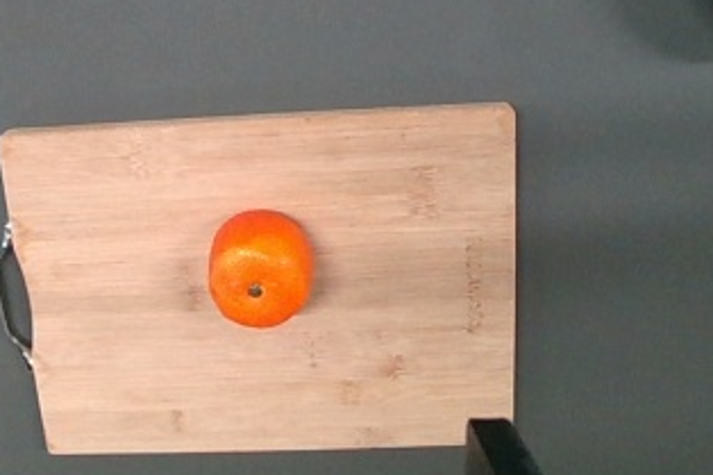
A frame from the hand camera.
Quick one: is the cutting board under 20 inches wide? Return a boolean. True
What is the true 3D distance from the cutting board @ (393, 353) to the orange @ (264, 262)? Roughly is fine. Tell me briefly. Around 5 inches, point to point.
